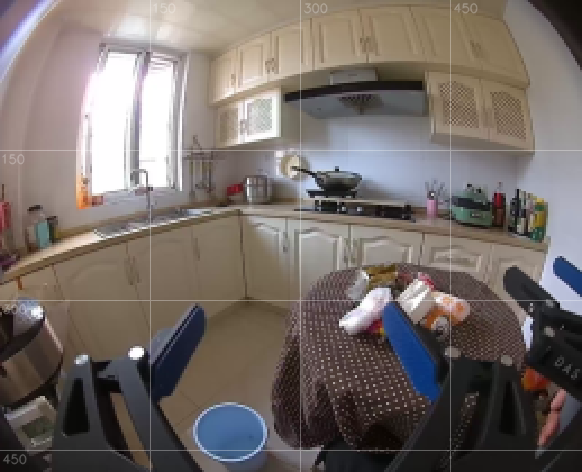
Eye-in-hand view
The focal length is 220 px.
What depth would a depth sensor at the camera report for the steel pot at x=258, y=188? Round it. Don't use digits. six feet
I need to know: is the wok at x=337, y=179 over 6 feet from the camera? no
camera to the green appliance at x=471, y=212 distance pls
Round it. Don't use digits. three feet
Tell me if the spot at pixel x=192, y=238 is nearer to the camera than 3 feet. no
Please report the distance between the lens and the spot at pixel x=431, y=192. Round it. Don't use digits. four feet
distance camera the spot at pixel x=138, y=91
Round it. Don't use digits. four feet
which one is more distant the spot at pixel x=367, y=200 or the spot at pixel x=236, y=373 the spot at pixel x=367, y=200
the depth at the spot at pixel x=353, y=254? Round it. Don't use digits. four feet
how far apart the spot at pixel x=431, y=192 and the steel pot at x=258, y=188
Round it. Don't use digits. four feet
